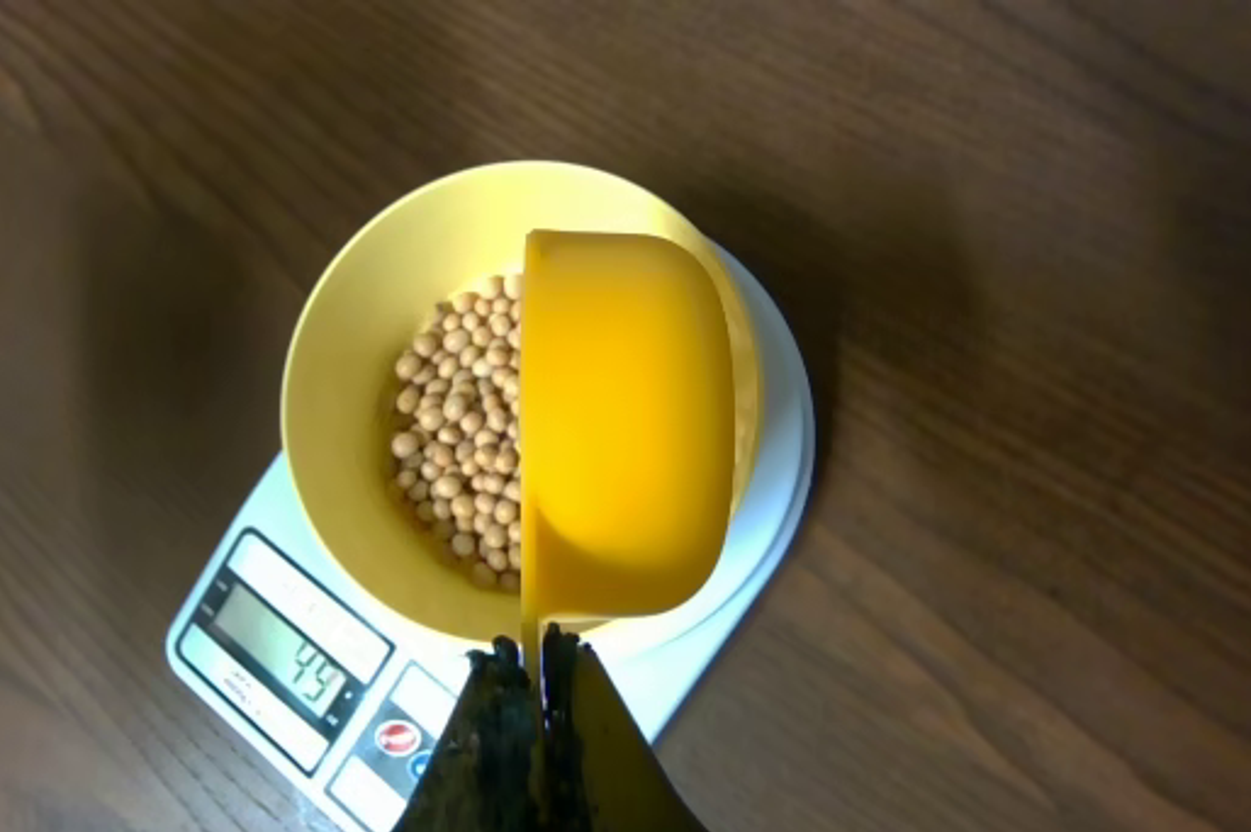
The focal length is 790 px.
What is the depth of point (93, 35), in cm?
34.6
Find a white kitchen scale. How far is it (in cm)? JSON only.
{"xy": [329, 679], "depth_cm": 26.0}
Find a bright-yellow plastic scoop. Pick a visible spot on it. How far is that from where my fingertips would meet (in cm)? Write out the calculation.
Where the fingertips would meet: at (511, 724), depth ≈ 9.5 cm
Bright-yellow plastic scoop: at (626, 366), depth ≈ 10.3 cm
Forward = object depth − fingertip depth = 10.3 − 9.5 = 0.8 cm
Right of the fingertips ≈ 1.5 cm
Down from the fingertips ≈ -4.4 cm
Distance = √(forward² + right² + down²) = √(0.8² + 1.5² + (-4.4)²) = 4.7 cm
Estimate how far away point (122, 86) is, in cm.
33.9
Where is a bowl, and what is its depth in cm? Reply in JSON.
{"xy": [441, 239], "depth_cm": 21.8}
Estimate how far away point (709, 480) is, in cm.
10.4
